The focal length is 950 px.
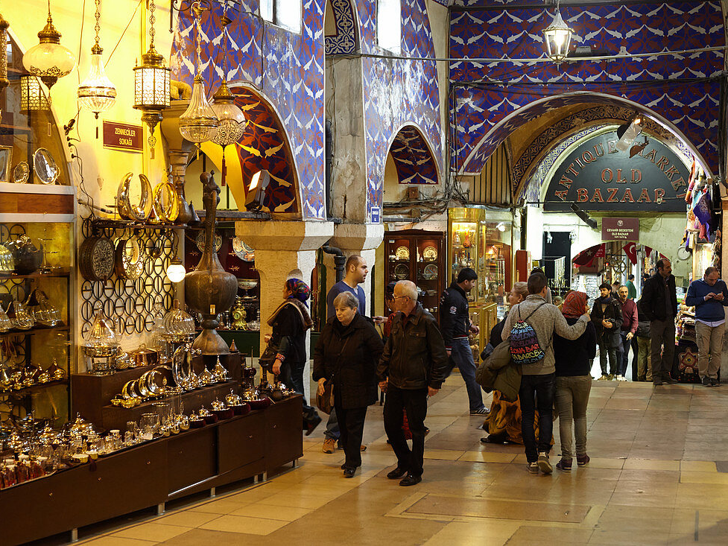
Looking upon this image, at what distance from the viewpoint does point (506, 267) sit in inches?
736

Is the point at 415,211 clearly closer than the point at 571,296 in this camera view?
No

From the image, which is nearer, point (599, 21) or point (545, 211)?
point (599, 21)

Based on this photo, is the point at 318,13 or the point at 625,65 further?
the point at 625,65

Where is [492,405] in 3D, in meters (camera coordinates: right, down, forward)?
(1.15, 1.18, 8.48)

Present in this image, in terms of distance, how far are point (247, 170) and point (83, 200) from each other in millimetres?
3495

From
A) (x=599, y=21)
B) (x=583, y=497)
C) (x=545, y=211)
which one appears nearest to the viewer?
(x=583, y=497)

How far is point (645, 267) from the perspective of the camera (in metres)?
23.1

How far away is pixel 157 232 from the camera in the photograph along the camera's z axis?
7.39 m

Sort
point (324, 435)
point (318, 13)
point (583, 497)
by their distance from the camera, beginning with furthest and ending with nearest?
point (318, 13) → point (324, 435) → point (583, 497)

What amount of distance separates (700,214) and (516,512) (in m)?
9.32

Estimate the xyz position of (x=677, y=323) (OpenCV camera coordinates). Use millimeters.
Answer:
(4584, 741, 13958)

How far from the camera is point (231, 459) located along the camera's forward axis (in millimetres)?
6768

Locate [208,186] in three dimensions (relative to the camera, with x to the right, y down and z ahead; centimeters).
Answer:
(-120, -67, 732)

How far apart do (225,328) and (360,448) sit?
646 centimetres

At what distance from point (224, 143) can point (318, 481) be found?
2.66 m

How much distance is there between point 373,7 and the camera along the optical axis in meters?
11.6

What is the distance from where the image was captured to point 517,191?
18859mm

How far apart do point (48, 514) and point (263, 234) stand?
5.28 metres

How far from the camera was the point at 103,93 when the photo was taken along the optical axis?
613 centimetres

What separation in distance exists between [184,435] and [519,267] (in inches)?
529

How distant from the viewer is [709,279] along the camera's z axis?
11764 mm

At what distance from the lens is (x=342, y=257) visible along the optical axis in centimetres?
1183
